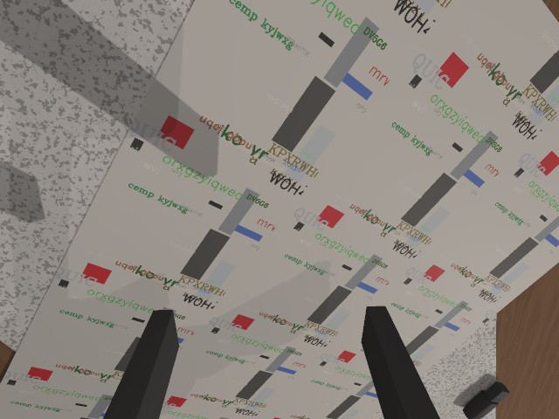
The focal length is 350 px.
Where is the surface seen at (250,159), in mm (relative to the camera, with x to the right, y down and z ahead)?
(-10, -18, 126)

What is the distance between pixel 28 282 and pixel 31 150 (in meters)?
0.057

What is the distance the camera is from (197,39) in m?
0.104

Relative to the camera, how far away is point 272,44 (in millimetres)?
108

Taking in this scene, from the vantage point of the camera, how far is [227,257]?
147mm

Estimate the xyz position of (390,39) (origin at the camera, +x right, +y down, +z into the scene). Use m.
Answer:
(0.036, -0.054, 0.113)

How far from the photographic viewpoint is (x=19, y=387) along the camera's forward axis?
0.547 ft

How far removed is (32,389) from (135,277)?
8.7cm

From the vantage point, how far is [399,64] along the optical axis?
0.118 metres

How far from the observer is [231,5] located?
0.101 metres

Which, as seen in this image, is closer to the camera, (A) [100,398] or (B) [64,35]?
(B) [64,35]

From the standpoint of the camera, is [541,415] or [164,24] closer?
[164,24]

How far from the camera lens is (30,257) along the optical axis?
5.21 inches

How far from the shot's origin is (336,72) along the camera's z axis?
0.115m

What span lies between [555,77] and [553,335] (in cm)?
17.6

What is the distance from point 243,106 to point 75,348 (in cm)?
13.3

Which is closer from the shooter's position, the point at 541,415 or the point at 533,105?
the point at 533,105
